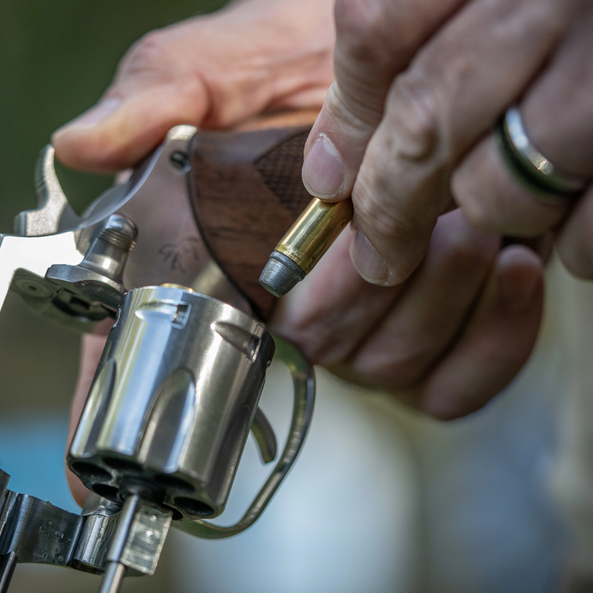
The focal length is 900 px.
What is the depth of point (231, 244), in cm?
21.7
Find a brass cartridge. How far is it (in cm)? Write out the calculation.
Pixel: (304, 244)
Opposite edges: (267, 289), (348, 198)
Apparent span = sqrt((348 - 267)**2 + (289 - 198)**2) = 122 px
Real span ~ 2.3 cm
Depth = focal length * real span / apparent span = 900 * 2.3 / 122 = 17.0 cm
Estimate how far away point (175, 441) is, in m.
0.165
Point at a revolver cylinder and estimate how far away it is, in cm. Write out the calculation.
Pixel: (172, 401)
Opposite edges: (142, 496), (207, 296)
Apparent span = sqrt((207 - 142)**2 + (496 - 296)**2) = 210 px
Real span ~ 4.0 cm
Depth = focal length * real span / apparent span = 900 * 4.0 / 210 = 17.1 cm
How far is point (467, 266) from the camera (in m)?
0.233
